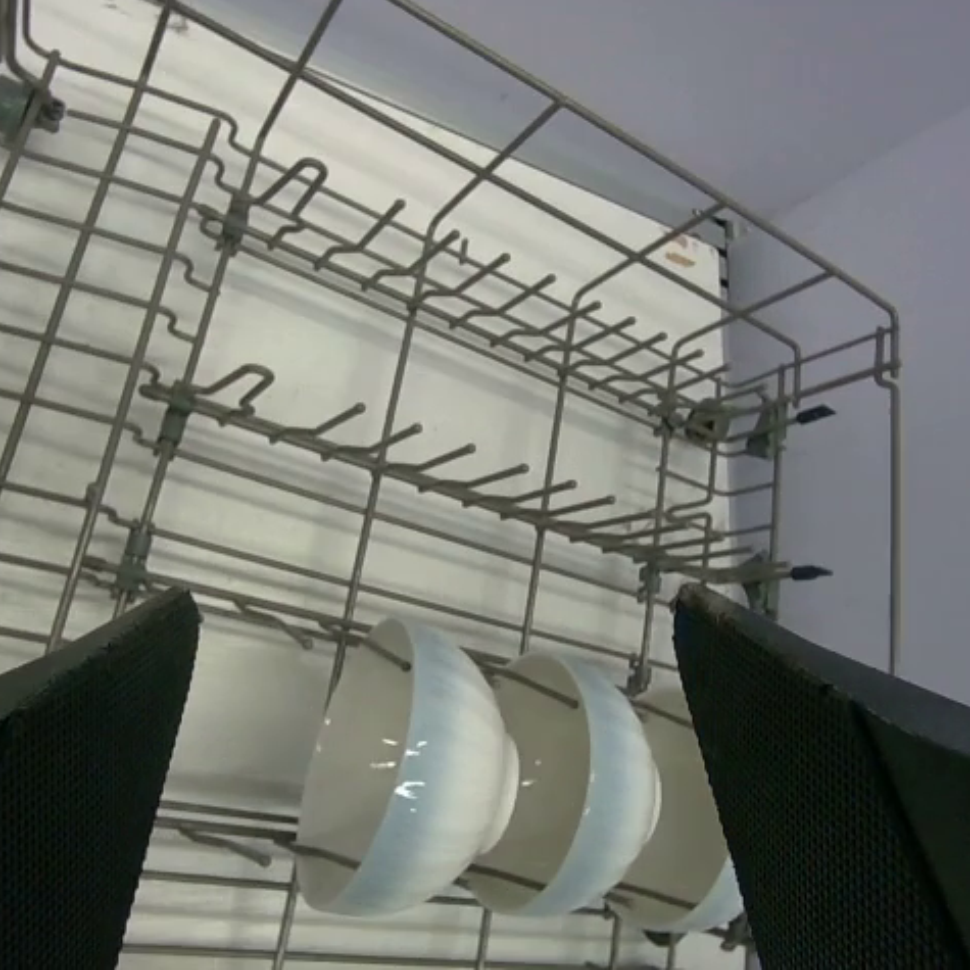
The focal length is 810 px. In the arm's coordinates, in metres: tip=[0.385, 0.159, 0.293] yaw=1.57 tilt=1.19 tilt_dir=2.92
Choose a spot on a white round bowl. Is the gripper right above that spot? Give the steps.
White round bowl: pixel (597, 811)
Spot straight below the gripper: (170, 657)
Error right in the picture ≈ 0.151 m
Error up in the picture ≈ -0.064 m
Picture right, in the arm's axes = (cos(yaw), sin(yaw)) = (cos(1.57), sin(1.57)) = (0.001, 1.000)
Picture up, in the arm's axes = (-sin(yaw), cos(yaw)) = (-1.000, 0.001)
Move = error right × picture right + error up × picture up = 0.151 × (0.001, 1.000) + (-0.064) × (-1.000, 0.001) = (0.064, 0.151) m
New position = tip + move = (0.385, 0.159) + (0.064, 0.151) = (0.449, 0.310) m
Length of the move = √(0.064² + 0.151²) = 0.164 m
Lined up (within 0.02 m)? 0.164 ≥ 0.02, so no
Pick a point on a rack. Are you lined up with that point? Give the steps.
Rack: pixel (56, 356)
Spot straight below the gripper: (170, 657)
Error right in the picture ≈ -0.065 m
Error up in the picture ≈ 0.137 m
Picture right, in the arm's axes = (cos(yaw), sin(yaw)) = (cos(1.57), sin(1.57)) = (0.001, 1.000)
Picture up, in the arm's axes = (-sin(yaw), cos(yaw)) = (-1.000, 0.001)
Move = error right × picture right + error up × picture up = -0.065 × (0.001, 1.000) + 0.137 × (-1.000, 0.001) = (-0.137, -0.065) m
New position = tip + move = (0.385, 0.159) + (-0.137, -0.065) = (0.248, 0.094) m
Length of the move = √((-0.137)² + (-0.065)²) = 0.152 m
Lined up (within 0.02 m)? 0.152 ≥ 0.02, so no
